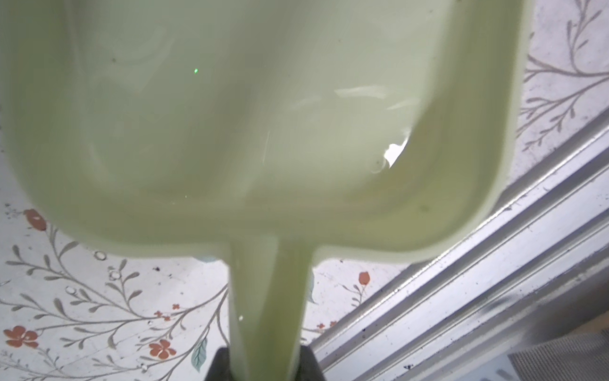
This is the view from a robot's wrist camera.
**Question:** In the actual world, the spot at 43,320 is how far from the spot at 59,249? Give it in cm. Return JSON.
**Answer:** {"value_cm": 5.2}

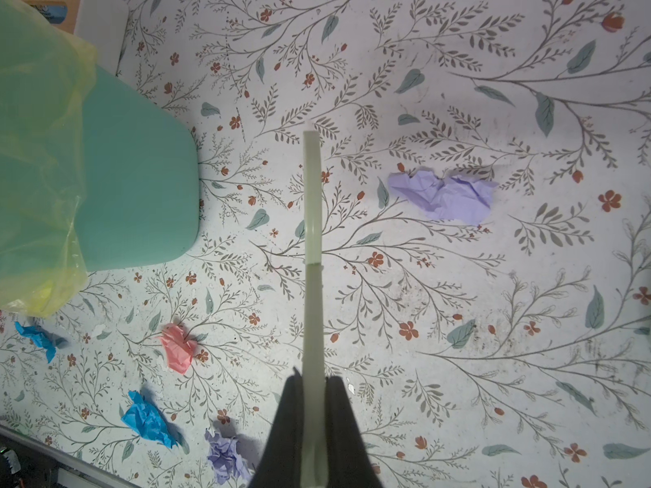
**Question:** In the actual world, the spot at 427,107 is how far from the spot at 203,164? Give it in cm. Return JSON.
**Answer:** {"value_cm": 28.4}

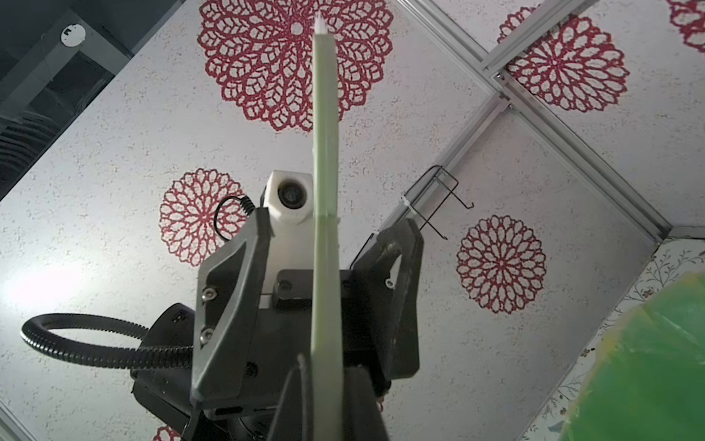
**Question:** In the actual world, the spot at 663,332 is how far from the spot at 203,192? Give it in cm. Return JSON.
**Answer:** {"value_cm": 65.6}

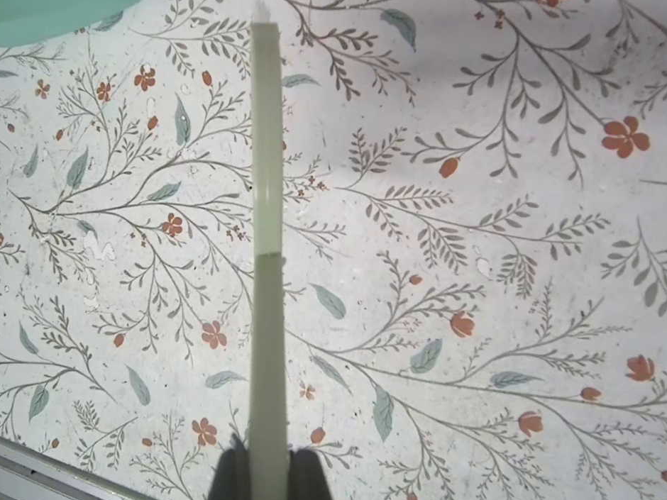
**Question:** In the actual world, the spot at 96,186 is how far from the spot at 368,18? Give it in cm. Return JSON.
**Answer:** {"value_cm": 21.5}

